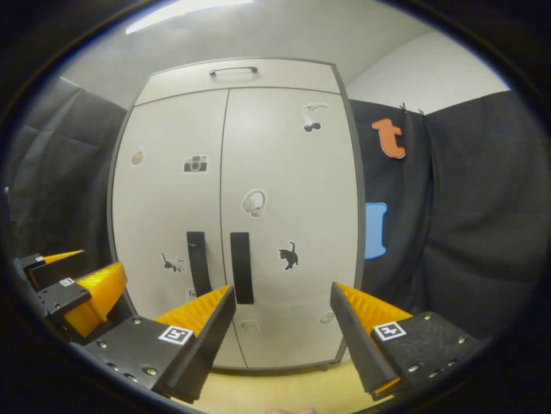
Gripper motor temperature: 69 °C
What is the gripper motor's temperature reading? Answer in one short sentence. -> The gripper motor temperature is 69 °C.
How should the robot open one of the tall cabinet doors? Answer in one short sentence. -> Grip the door's handle firmly and pull it outward gently, leaving room for the door to swing.
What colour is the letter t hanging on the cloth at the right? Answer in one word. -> Orange
From this vantage point, how far off is the pale grey shoe cabinet @ <285, 190>? (in cm) No need to be exact. -> 32 cm
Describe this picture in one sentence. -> A wide-angle view shows a pale cabinet with two doors, a drawer above them and various stickers, with dark cloth on both sides and gripper fingers in the foreground.
How much further away from here is point <394, 258> than point <298, 309>? (in cm) No need to be exact. -> 58 cm
Give an estimate of the distance between the pale grey shoe cabinet @ <285, 190> and point <298, 309>. (in cm) No need to be exact. -> 27 cm
